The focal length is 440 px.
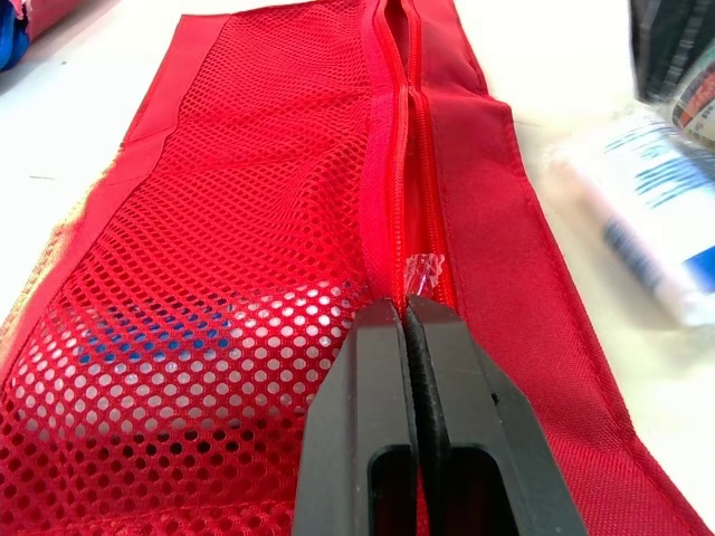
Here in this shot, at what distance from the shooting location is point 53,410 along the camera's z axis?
0.101 metres

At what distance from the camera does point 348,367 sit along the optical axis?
69 millimetres

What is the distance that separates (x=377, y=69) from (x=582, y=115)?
0.086 metres

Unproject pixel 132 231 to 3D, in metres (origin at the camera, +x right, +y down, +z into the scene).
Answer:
(-0.072, -0.012, 0.139)

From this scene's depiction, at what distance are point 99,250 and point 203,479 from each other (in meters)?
0.082

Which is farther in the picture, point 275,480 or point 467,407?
point 275,480

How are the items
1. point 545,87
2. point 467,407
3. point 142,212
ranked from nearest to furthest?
1. point 467,407
2. point 142,212
3. point 545,87

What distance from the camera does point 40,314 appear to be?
12.0 cm

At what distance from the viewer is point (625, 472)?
9.2 cm

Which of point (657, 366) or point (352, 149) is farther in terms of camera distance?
point (352, 149)

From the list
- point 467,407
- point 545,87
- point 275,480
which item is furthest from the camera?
point 545,87

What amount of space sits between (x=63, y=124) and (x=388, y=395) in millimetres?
235

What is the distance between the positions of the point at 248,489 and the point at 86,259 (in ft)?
0.294

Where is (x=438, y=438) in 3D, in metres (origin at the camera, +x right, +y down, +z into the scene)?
(0.011, 0.023, 0.059)

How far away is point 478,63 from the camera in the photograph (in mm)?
200

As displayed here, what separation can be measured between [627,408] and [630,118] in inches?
4.06

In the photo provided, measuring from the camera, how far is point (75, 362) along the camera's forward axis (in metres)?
0.107

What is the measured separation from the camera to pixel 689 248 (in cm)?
11.6

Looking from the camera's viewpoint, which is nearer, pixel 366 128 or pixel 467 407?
pixel 467 407

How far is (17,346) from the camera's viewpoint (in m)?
0.115

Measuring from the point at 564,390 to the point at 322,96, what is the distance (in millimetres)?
146

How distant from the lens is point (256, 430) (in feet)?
0.312

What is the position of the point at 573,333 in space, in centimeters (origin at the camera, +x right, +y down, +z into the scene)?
(5.5, 1.6, 11.2)
